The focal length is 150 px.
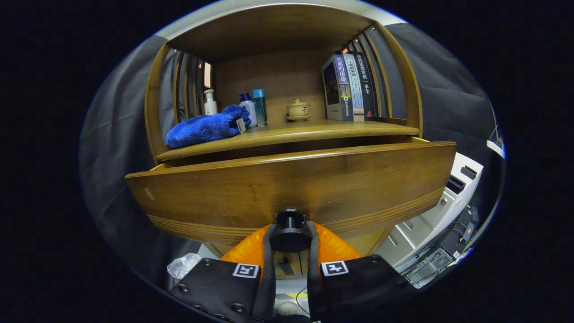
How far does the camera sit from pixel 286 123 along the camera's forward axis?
47.0cm

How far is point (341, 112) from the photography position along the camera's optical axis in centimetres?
36.7

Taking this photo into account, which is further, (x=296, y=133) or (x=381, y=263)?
(x=296, y=133)

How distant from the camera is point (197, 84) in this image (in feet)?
1.068

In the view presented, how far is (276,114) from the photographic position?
53.1cm

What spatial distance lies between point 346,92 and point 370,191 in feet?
1.103

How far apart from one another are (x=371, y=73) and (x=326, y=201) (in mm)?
425

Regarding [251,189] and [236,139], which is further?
[236,139]

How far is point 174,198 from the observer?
0.133 m

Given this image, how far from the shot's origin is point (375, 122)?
31.6cm

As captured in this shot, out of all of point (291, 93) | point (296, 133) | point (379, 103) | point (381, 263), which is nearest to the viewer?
point (381, 263)

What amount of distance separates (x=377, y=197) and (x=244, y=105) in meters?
0.474

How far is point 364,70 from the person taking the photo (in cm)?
29.0

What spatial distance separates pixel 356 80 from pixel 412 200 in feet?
1.211

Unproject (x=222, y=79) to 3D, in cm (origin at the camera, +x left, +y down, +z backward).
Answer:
(28.5, -41.4, -44.6)

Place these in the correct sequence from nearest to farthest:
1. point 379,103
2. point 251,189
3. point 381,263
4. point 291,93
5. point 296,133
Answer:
point 381,263, point 251,189, point 296,133, point 379,103, point 291,93

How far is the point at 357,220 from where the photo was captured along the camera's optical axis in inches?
5.73

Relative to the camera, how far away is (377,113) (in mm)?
338

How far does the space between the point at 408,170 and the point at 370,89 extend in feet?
1.117

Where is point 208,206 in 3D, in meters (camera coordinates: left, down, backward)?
(0.089, 0.048, -0.134)

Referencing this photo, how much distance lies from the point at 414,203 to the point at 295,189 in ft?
0.554

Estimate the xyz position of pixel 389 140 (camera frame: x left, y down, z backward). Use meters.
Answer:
(-0.192, -0.062, -0.238)

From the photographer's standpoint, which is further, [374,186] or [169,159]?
[169,159]
